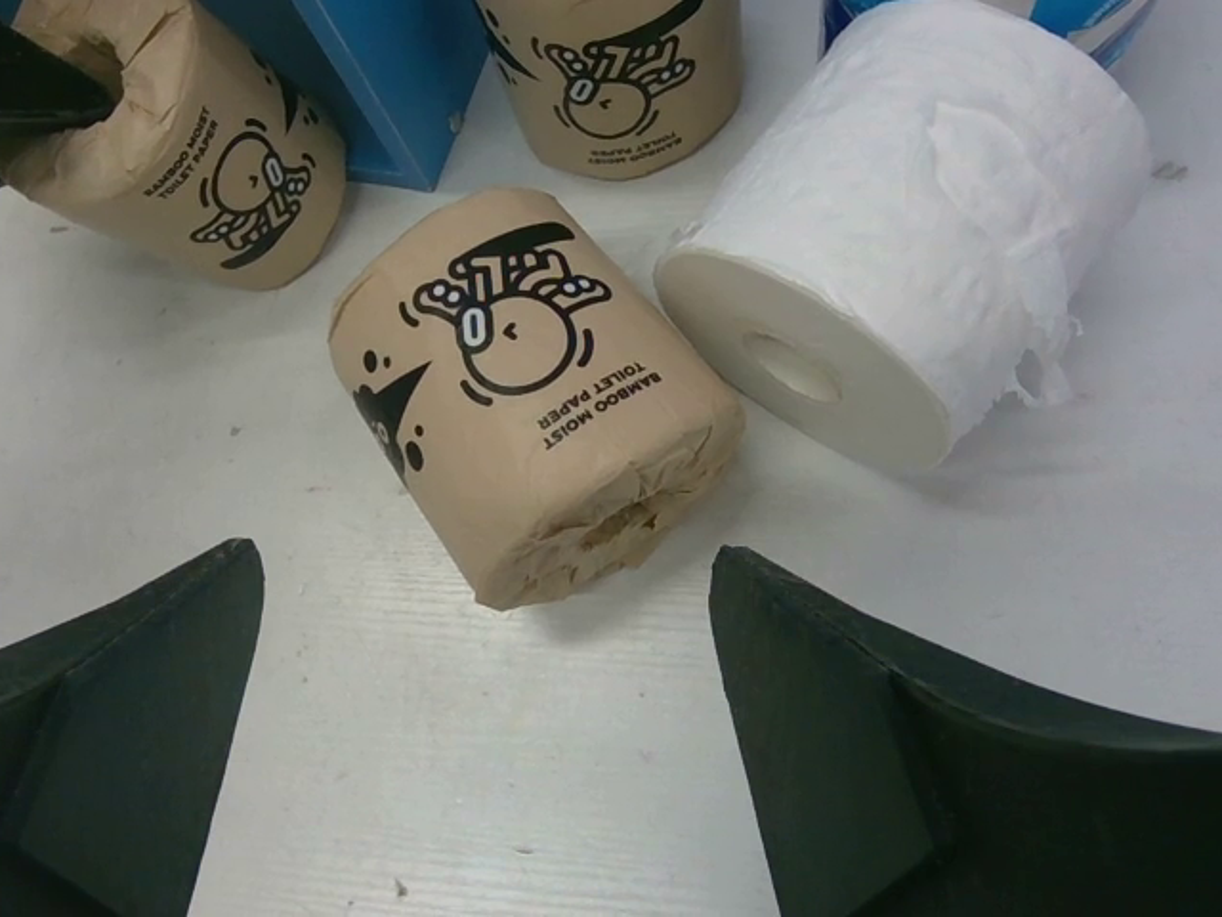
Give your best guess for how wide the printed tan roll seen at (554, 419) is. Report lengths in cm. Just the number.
9.8
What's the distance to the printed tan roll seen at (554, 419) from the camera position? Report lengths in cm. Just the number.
24.1
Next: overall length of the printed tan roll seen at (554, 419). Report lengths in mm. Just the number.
144
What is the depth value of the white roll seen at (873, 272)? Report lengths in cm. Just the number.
21.9
